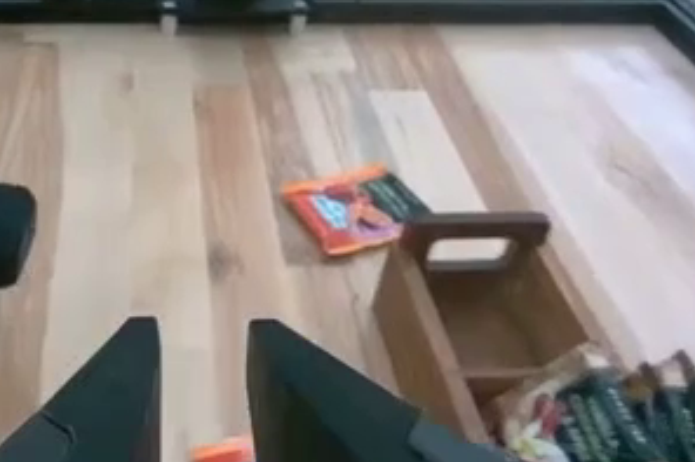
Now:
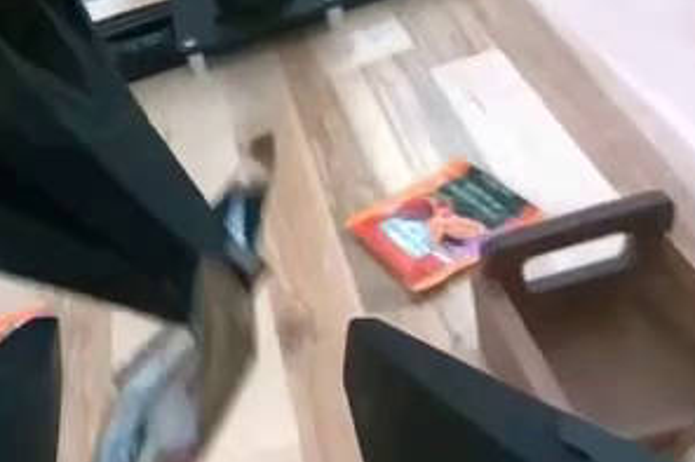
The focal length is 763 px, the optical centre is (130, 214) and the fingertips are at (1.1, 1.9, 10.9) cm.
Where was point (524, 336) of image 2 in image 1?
[426, 297]
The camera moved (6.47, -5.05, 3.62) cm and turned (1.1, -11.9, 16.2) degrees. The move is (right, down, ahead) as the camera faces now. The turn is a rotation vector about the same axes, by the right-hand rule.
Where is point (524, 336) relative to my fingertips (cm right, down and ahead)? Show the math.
Same point in image 1: (426, 297)
Lens distortion: small
Corrected for the turn = (426, 297) rotated by (-1.1, 11.9, -16.2) degrees = (642, 202)
Disparity in y = 202 - 336 = -134 px
Pixels from centre = 202 - 214 = -12 px
Depth = (focal length × move down - pixels from centre × move ahead) / disparity = (763 × (-5.05) - (-12) × 3.62) / (-134) = (-3853.15 - (-43.44)) / (-134) = -3809.71 / (-134) = 28.4 cm
Right of the camera = (x - centre x) × depth / focal length = (524 - 130) × 28.4 / 763 = 14.7 cm
Down from the camera = (y - centre y) × depth / focal length = (336 - 214) × 28.4 / 763 = 4.5 cm
From the fingertips = (right, down, depth) - fingertips = (14.7, 4.5, 28.4) - (1.1, 1.9, 10.9) = (13.6, 2.6, 17.5) cm
Between the fingers? no
